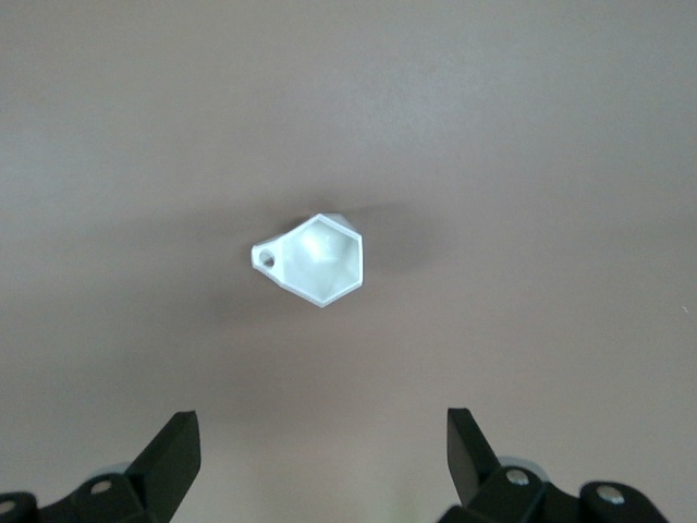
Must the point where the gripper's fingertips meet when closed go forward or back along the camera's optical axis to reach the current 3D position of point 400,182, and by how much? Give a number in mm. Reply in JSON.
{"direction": "forward", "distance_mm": 308}

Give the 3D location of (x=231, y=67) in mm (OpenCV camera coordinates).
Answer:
(-126, -207, 442)

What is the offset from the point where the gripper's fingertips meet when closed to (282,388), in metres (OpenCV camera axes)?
(-0.078, 0.101, 0.378)

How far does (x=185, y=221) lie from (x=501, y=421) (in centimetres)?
46.8

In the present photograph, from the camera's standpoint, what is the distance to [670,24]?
42.5cm

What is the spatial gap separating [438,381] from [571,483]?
24.5 cm

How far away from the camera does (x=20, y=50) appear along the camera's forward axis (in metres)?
0.442

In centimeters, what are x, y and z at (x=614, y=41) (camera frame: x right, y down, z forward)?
(27.1, -22.8, 42.9)

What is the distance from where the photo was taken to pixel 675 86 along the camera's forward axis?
43.9cm

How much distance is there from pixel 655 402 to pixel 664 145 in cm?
32.2

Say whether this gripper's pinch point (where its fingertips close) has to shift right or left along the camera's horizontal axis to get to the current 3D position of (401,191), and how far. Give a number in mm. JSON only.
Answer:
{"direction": "right", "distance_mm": 67}

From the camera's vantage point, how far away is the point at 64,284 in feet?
1.669

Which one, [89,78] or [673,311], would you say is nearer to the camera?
[89,78]

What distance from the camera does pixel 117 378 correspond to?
541mm

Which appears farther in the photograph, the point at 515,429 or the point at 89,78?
the point at 515,429

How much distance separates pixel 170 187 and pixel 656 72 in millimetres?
538

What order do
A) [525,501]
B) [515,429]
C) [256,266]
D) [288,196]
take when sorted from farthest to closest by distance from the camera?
[515,429]
[288,196]
[256,266]
[525,501]

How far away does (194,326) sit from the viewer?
0.521m

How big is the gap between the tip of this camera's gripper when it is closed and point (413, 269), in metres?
0.348

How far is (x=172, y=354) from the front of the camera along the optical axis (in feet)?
1.743

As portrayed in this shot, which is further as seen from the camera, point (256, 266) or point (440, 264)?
point (440, 264)

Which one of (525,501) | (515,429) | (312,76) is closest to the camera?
(525,501)

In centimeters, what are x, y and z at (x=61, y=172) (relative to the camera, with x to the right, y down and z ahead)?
(-32.9, -10.3, 47.4)

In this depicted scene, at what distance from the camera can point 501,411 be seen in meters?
0.544

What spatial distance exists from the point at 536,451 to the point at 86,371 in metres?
0.600

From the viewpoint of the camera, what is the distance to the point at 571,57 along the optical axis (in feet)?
1.423

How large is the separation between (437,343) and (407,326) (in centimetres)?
4.4
